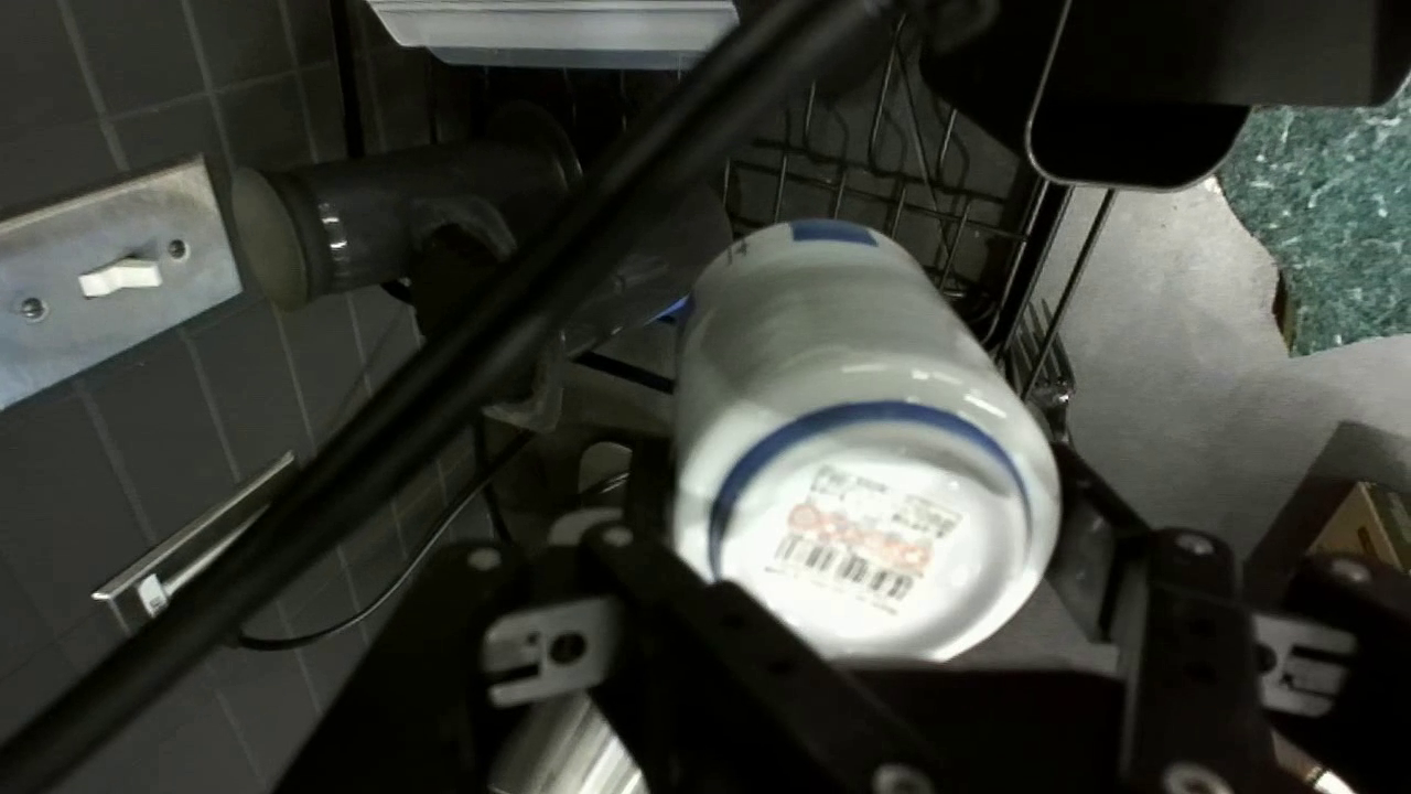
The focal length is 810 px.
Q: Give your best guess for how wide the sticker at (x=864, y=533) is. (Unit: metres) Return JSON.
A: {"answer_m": 0.027}
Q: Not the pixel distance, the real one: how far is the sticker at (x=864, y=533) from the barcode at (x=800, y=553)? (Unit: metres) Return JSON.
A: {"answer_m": 0.012}
